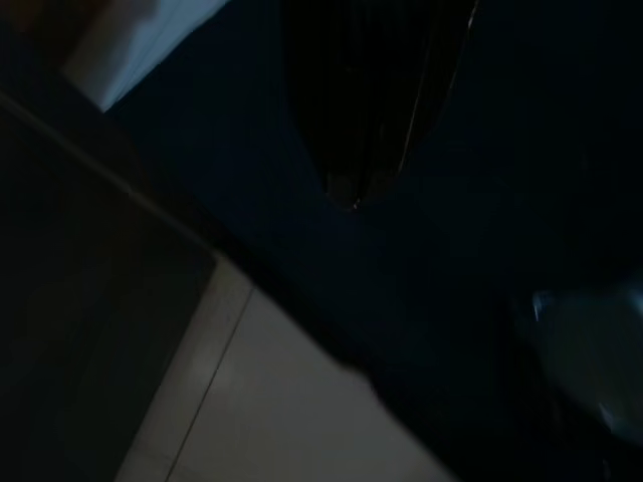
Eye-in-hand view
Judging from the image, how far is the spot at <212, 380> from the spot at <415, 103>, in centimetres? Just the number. 73.6
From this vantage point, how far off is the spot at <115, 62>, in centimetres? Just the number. 92.5
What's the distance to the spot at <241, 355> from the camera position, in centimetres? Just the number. 72.2
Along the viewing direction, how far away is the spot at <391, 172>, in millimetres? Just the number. 85
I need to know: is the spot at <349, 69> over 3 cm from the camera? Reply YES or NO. YES
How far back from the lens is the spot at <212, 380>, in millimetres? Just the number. 721
